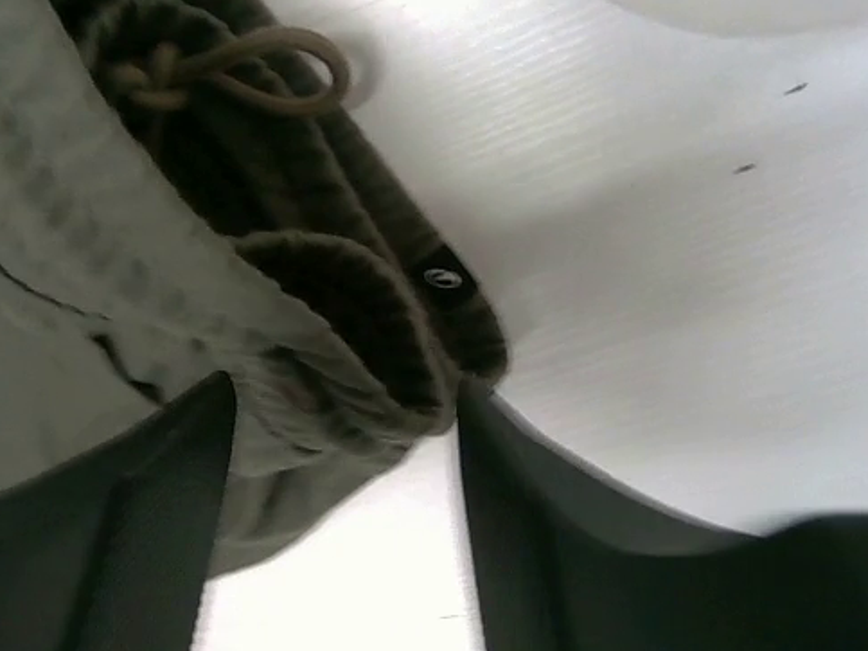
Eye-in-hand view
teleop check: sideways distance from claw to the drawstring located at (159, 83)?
45 millimetres left

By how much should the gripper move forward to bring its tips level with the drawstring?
66 millimetres

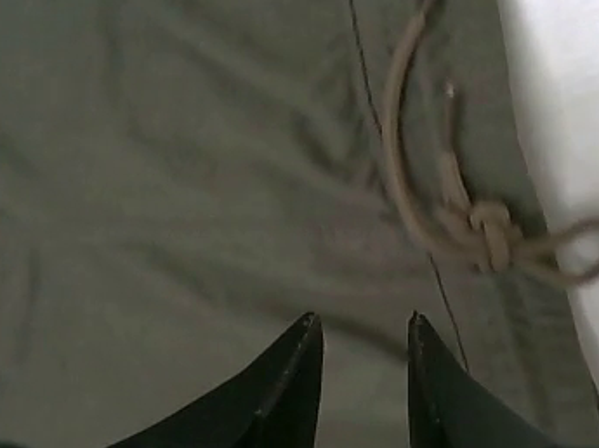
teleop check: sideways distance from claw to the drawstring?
35 millimetres right

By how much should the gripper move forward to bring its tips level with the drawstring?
78 millimetres

